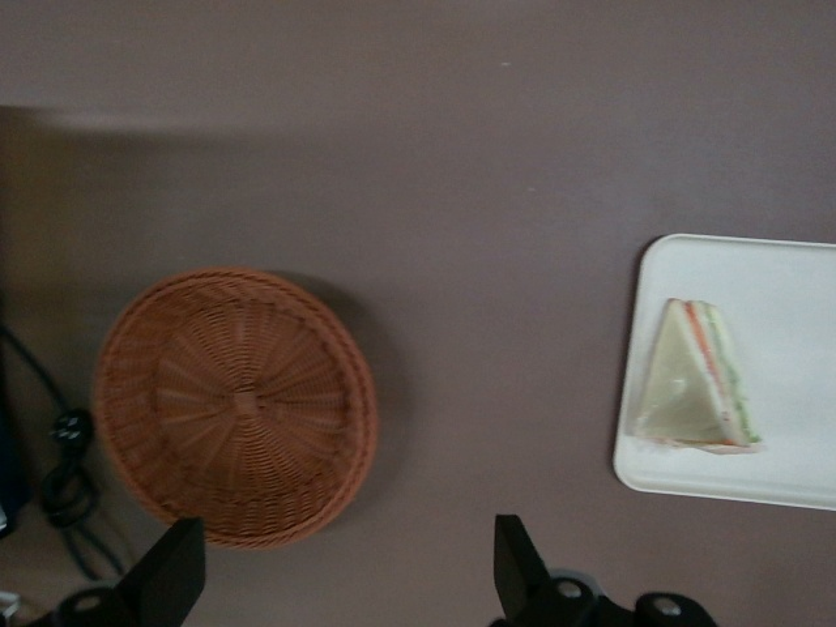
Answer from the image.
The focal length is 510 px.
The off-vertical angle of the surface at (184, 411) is 87°.
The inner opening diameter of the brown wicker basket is 0.269 meters.
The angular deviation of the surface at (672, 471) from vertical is 89°.
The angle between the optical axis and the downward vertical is 8°.
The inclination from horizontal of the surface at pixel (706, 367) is 2°.
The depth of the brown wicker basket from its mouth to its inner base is 0.041 meters.
